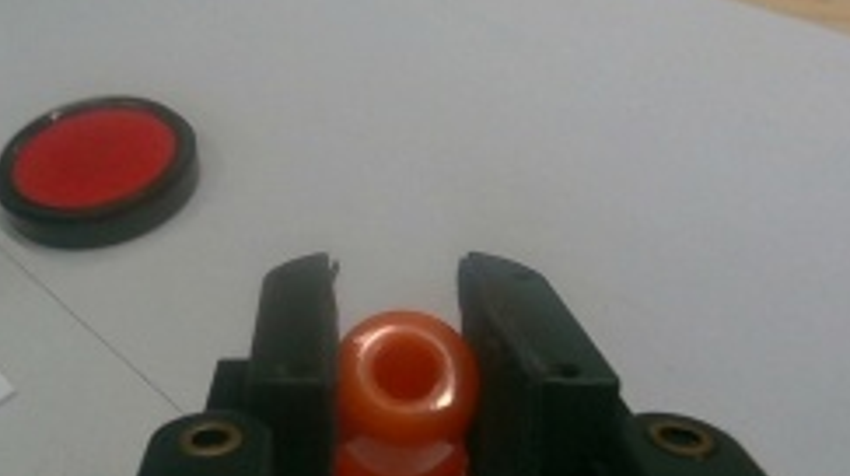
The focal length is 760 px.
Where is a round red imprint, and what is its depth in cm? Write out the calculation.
Pixel: (99, 155)
Endpoints: (16, 174), (173, 143)
Size in pixels = sqrt((173 - 16)**2 + (174 - 143)**2) = 160 px
Real size ~ 5.4 cm
Depth = focal length * real size / size in pixels = 760 * 5.4 / 160 = 25.6 cm
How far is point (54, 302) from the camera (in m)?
0.229
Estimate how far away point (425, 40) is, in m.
0.320
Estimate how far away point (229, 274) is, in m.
0.233
